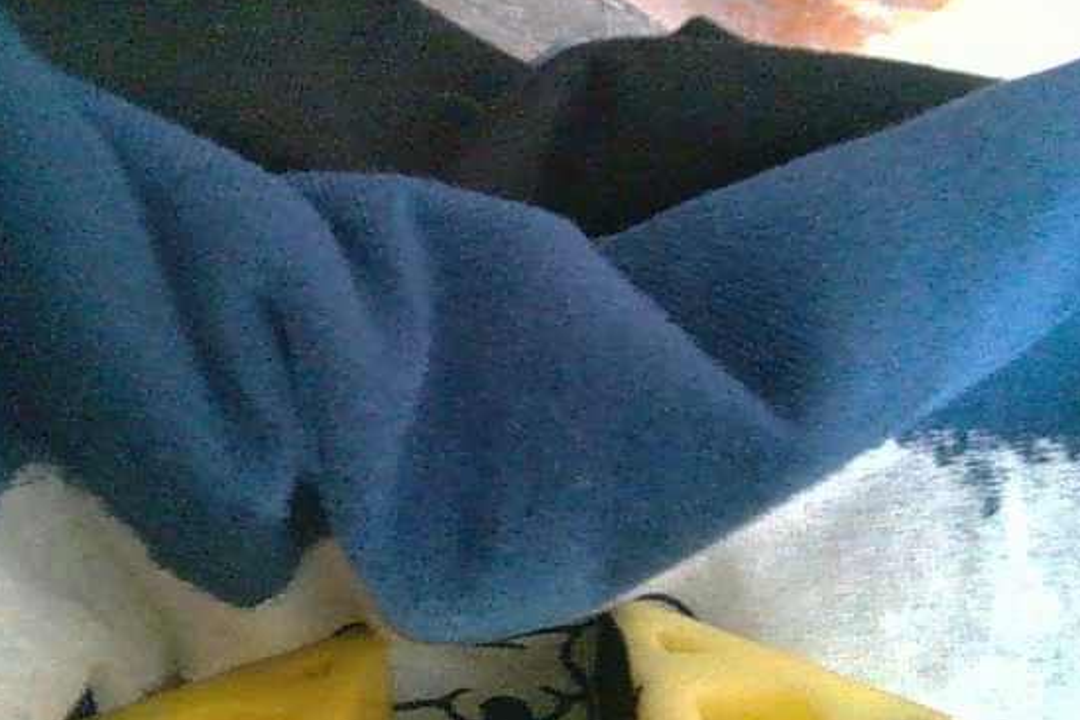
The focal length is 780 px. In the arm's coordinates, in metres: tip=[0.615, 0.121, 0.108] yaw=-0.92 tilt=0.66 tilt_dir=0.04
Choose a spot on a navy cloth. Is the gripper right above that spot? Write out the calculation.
Navy cloth: at (524, 412)
Where the gripper would land: (492, 646)
Offset right in the picture ≈ -0.005 m (measured parallel to the ground, though from here the point appears right of the landing spot)
Offset up in the picture ≈ 0.028 m
Picture right, in the arm's axes = (cos(yaw), sin(yaw)) = (cos(-0.92), sin(-0.92)) = (0.606, -0.796)
Picture up, in the arm's axes = (-sin(yaw), cos(yaw)) = (0.796, 0.606)
Move = offset right × picture right + offset up × picture up = -0.005 × (0.606, -0.796) + 0.028 × (0.796, 0.606) = (0.019, 0.021) m
Goal = tip + move = (0.615, 0.121) + (0.019, 0.021) = (0.634, 0.142) m
Distance to move = √(0.019² + 0.021²) = 0.028 m
Lined up (within 0.02 m)? 0.028 ≥ 0.02, so no
